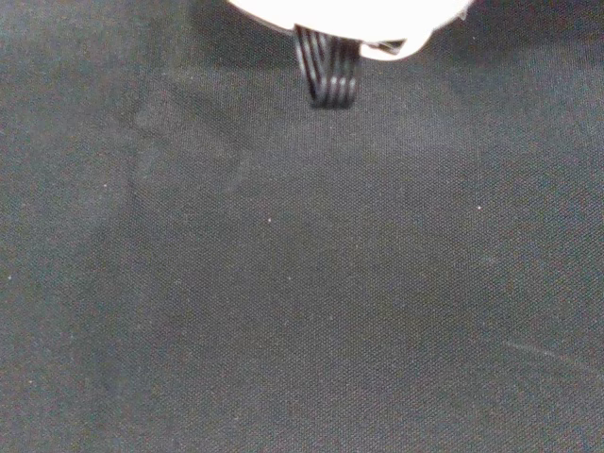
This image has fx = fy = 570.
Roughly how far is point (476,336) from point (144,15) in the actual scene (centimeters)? 15.5 cm.
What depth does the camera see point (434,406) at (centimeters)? 16.6 cm.
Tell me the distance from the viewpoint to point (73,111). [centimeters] 19.6 cm.
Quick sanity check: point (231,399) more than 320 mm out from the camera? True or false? False.
